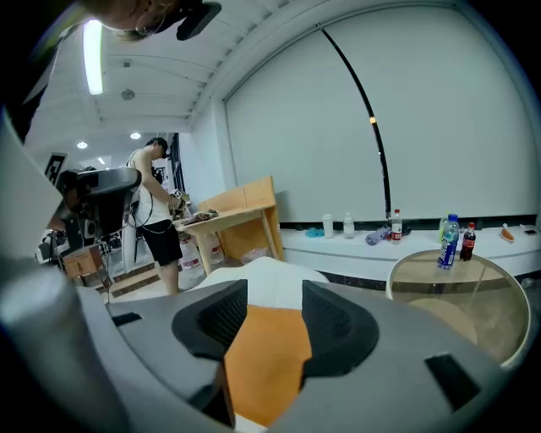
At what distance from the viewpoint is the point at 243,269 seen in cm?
62.2

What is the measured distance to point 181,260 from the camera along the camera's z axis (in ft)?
4.361

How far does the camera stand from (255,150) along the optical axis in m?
1.427

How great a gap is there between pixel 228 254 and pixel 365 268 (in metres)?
1.793

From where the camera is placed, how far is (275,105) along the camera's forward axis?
108.9 centimetres

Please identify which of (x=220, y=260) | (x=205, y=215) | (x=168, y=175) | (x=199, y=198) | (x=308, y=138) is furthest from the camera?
(x=168, y=175)

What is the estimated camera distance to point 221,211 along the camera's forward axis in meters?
1.753

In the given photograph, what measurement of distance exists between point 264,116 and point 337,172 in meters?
1.047

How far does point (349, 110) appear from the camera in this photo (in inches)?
28.26

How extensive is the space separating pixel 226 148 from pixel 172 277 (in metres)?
1.717

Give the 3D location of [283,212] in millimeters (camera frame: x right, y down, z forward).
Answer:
(116, -60, 1399)

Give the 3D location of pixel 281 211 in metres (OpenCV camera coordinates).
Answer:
(0.089, -0.070, 1.422)

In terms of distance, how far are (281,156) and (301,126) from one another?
35.9 centimetres

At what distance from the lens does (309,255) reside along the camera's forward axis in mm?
1053

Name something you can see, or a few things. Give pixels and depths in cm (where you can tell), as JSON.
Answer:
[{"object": "white seat", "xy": [267, 275], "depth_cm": 54.1}, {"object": "orange pillow", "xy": [267, 355]}]

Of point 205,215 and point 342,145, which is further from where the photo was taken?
point 342,145

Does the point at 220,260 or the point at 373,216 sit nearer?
the point at 373,216

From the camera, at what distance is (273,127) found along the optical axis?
1191mm
